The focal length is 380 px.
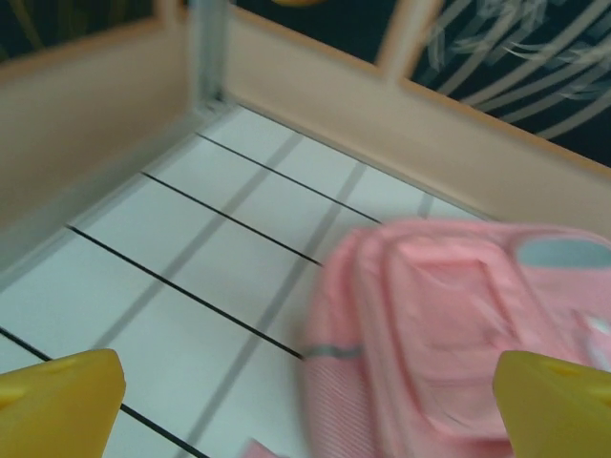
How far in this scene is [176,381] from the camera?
0.941 ft

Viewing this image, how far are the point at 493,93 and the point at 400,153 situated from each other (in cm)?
13.6

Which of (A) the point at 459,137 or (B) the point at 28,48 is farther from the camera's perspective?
(A) the point at 459,137

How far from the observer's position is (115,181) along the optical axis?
0.407 meters

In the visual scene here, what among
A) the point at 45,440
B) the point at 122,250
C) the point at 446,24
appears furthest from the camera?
the point at 446,24

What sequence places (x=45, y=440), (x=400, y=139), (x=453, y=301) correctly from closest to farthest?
(x=45, y=440) < (x=453, y=301) < (x=400, y=139)

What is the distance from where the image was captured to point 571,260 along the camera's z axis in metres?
0.341

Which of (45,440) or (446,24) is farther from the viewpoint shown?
(446,24)

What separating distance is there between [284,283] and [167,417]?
15.1cm

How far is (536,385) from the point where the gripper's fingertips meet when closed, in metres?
0.050

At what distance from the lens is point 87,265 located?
1.096 feet

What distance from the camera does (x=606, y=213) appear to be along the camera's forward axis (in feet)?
1.526

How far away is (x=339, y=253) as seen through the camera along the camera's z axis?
333 mm

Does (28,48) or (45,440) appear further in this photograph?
(28,48)

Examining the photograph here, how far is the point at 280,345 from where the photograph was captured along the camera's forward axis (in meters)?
0.325

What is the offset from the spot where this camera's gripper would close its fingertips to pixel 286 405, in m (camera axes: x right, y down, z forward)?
(-0.014, 0.102, 0.199)

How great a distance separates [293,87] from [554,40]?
0.318 m

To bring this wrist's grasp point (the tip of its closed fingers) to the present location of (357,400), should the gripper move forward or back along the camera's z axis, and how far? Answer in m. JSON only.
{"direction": "forward", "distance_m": 0.174}

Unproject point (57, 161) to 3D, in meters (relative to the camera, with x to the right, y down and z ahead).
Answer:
(-0.258, -0.073, 0.392)

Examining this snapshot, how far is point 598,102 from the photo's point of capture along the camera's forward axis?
1.334 ft

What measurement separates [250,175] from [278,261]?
0.434 feet

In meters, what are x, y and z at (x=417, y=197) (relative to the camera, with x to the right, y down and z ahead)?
(0.152, -0.044, 0.505)

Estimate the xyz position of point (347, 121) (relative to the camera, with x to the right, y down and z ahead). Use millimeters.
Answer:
(63, -157, 541)

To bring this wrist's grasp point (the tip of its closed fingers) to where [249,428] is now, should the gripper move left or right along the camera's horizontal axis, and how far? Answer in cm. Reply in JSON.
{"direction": "left", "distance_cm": 4.1}

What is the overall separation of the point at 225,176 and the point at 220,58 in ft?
0.728

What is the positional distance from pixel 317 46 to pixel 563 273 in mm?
390

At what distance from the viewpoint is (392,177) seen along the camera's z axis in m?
0.523
